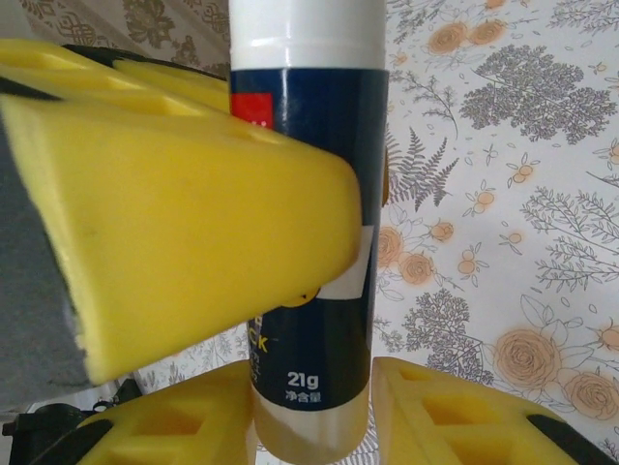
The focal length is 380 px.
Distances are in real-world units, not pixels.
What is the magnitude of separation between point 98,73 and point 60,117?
2.4 cm

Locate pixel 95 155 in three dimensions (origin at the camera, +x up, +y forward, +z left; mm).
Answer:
(8, 37, 22)

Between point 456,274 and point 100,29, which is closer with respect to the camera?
point 456,274

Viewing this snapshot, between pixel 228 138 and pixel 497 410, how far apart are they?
6.3 cm

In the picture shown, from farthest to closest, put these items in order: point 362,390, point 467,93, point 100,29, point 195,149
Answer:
1. point 100,29
2. point 467,93
3. point 362,390
4. point 195,149

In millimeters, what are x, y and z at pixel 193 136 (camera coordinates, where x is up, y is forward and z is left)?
(10, 41, 13)

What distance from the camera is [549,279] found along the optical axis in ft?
0.879

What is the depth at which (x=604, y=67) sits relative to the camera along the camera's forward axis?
11.73 inches

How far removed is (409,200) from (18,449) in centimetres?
42.0

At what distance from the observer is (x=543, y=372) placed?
0.251m

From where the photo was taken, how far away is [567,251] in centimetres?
26.8

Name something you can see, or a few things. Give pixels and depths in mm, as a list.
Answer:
- glue stick [325,119]: 50 mm
- table [522,194]: 300 mm

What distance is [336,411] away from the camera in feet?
0.219

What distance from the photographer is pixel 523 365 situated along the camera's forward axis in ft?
0.848

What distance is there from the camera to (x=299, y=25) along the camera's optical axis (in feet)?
0.155

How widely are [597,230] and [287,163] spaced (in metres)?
0.297

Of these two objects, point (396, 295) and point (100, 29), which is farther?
point (100, 29)

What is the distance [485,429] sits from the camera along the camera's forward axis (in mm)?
60
